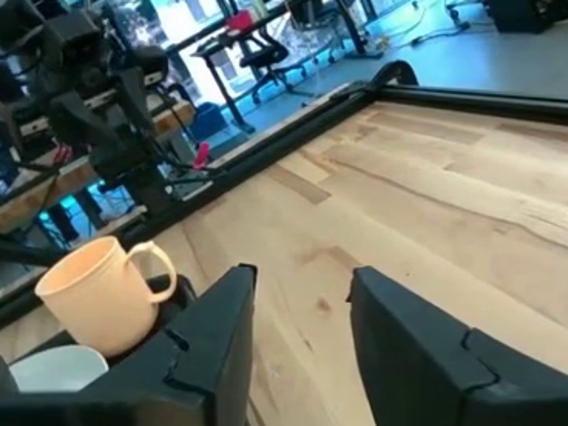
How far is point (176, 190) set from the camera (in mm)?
759

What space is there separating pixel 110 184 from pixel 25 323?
0.214 m

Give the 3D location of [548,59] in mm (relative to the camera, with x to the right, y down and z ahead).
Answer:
(1404, -816, 2705)

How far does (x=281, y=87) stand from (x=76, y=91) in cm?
362.4

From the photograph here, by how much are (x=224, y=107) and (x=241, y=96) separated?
0.169 metres

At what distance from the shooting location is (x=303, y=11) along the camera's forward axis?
12.966 feet

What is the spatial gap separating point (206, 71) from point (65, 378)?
3.646 meters

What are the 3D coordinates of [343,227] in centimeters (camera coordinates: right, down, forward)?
(5.7, 1.4, 49.6)

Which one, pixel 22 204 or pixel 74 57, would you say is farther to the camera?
pixel 22 204

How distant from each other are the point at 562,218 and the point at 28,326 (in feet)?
1.987

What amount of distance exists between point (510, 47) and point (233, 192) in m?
3.010

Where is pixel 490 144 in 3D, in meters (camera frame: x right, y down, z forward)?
(0.202, -0.068, 0.501)

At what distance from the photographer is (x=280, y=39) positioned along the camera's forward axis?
12.939 feet

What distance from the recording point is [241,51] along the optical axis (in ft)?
12.707

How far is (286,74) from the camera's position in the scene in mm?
4022

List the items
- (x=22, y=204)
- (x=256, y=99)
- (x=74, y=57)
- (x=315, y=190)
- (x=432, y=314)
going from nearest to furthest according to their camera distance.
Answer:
(x=432, y=314)
(x=74, y=57)
(x=315, y=190)
(x=22, y=204)
(x=256, y=99)

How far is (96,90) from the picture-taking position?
0.535m

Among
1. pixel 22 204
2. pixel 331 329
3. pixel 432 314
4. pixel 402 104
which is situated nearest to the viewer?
pixel 432 314

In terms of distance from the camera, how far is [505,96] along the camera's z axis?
0.545 metres

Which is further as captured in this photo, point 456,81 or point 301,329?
point 456,81

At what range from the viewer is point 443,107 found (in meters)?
0.636

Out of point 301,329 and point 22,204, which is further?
point 22,204

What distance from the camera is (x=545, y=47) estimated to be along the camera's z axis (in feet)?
9.420
